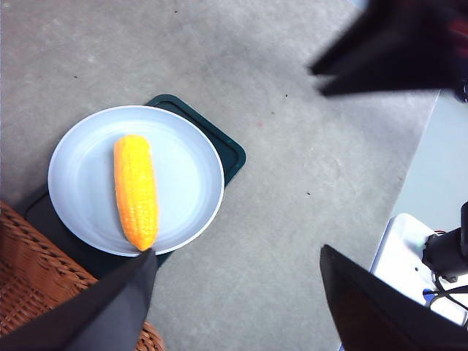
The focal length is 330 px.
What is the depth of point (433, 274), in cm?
49.8
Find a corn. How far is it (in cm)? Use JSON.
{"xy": [134, 175], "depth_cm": 39.5}
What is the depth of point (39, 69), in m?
0.466
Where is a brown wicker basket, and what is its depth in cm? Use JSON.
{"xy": [39, 277], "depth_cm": 32.2}
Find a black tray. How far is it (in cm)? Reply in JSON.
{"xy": [36, 208], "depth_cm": 38.0}
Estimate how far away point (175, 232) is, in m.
0.407
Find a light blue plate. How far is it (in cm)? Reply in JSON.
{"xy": [186, 159], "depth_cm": 46.3}
